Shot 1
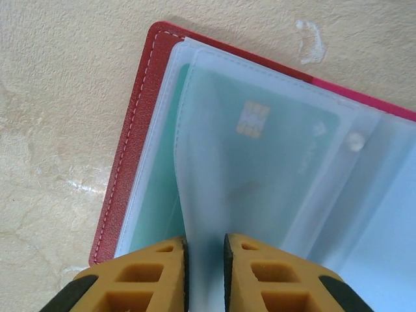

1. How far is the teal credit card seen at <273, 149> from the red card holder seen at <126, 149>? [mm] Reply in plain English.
Estimated: 57 mm.
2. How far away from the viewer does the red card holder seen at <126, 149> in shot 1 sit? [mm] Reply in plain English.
Approximately 102 mm.
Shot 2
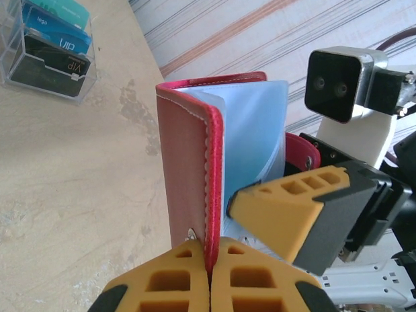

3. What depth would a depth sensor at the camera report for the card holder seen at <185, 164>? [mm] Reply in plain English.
Somewhere near 88 mm.
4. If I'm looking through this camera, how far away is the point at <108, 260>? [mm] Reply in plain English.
The point at <108, 260> sits about 333 mm away.
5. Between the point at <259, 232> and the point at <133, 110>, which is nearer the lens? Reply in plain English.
The nearer one is the point at <259, 232>.
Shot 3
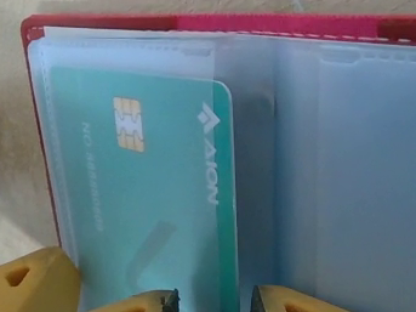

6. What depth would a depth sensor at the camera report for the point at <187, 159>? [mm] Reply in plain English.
It's about 89 mm away.
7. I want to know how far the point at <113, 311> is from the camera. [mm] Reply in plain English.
It's about 81 mm away.
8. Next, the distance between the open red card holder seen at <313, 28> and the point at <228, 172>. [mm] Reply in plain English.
About 28 mm, straight-line.
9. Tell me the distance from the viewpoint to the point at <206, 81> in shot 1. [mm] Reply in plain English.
Its depth is about 91 mm.
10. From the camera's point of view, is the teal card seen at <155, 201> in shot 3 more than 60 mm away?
yes
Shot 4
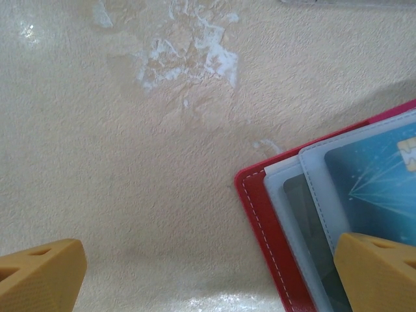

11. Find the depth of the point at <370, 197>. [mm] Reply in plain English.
Roughly 90 mm from the viewpoint.
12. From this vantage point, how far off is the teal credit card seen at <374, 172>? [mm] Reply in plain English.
Depth: 90 mm.
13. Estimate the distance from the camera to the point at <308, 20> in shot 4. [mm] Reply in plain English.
Maybe 102 mm.
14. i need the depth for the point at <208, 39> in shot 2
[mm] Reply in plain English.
Looks like 703 mm.
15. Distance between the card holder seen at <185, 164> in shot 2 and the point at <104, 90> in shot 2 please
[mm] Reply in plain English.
Roughly 425 mm.
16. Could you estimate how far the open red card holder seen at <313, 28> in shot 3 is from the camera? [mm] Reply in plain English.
Somewhere near 79 mm.
